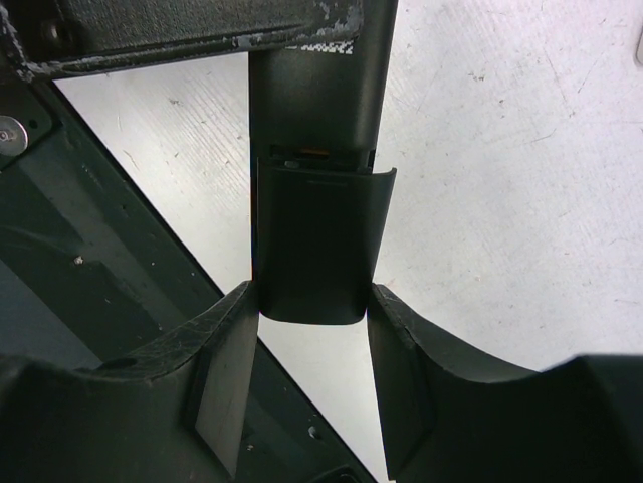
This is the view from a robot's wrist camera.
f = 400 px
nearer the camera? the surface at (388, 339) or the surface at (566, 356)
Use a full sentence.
In the depth comparison of the surface at (388, 339) and the surface at (566, 356), the closer one is the surface at (388, 339).

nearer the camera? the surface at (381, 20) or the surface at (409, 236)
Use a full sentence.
In the depth comparison of the surface at (381, 20) and the surface at (409, 236), the closer one is the surface at (381, 20).

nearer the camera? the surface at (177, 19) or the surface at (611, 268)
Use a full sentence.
In the depth comparison of the surface at (177, 19) and the surface at (611, 268), the closer one is the surface at (177, 19).

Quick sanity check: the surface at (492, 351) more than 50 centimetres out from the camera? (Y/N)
N

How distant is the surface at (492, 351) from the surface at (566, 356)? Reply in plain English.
Straight-line distance, the surface at (566, 356) to the surface at (492, 351): 7.2 centimetres.

